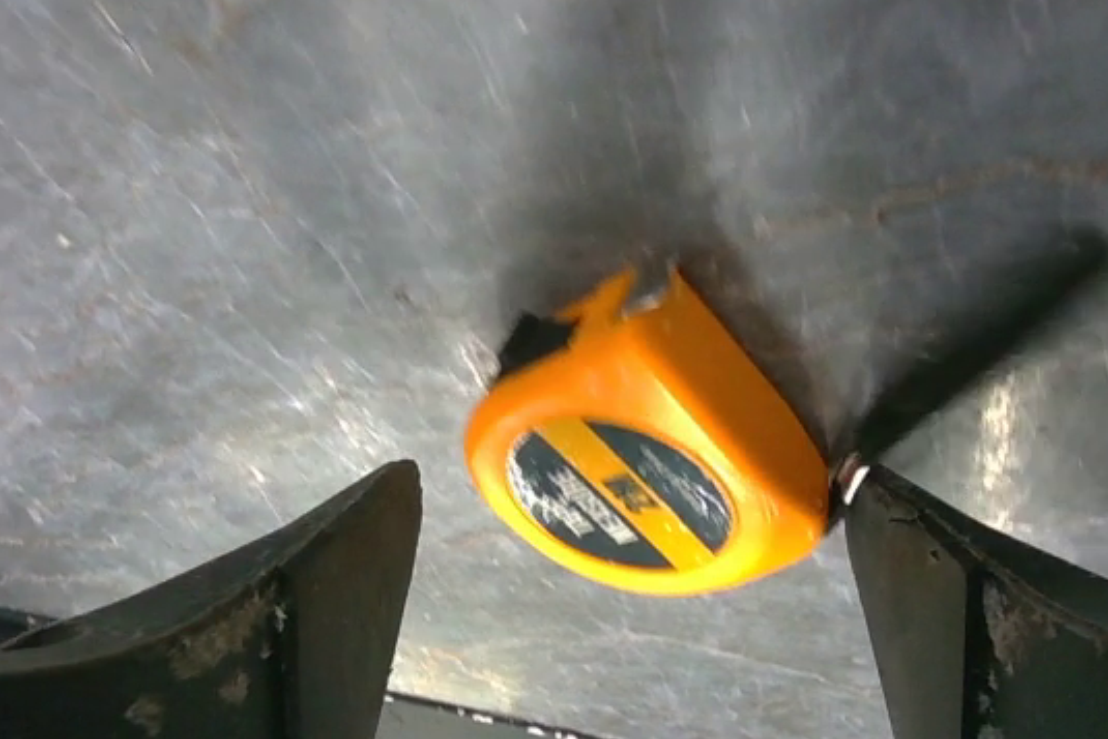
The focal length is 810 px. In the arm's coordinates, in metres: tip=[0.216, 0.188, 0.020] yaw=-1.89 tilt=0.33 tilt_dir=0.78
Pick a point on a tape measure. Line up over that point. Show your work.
Tape measure: at (647, 450)
Spot straight below the gripper: (631, 481)
Offset right in the picture ≈ 0.006 m
Offset up in the picture ≈ 0.018 m
Picture right, in the arm's axes = (cos(yaw), sin(yaw)) = (cos(-1.89), sin(-1.89)) = (-0.314, -0.949)
Picture up, in the arm's axes = (-sin(yaw), cos(yaw)) = (0.949, -0.314)
Move = offset right * picture right + offset up * picture up = 0.006 * (-0.314, -0.949) + 0.018 * (0.949, -0.314) = (0.015, -0.011) m
New position = tip + move = (0.216, 0.188) + (0.015, -0.011) = (0.231, 0.177) m
Distance to move = sqrt(0.015^2 + (-0.011)^2) = 0.019 m
Lined up to begin with (within 0.02 m)? 0.019 < 0.02, so yes
